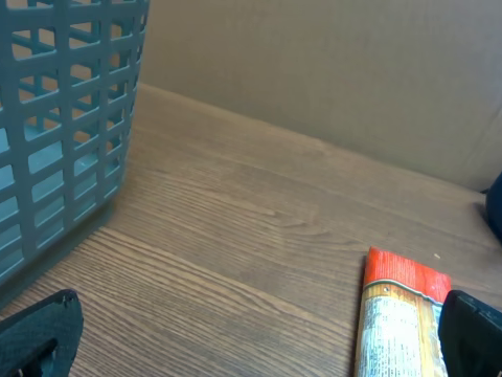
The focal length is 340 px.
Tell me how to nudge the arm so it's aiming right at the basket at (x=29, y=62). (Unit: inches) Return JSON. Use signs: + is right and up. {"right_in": -4.5, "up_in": 2.2}
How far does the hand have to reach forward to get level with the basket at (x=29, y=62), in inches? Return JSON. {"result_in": 4.4}
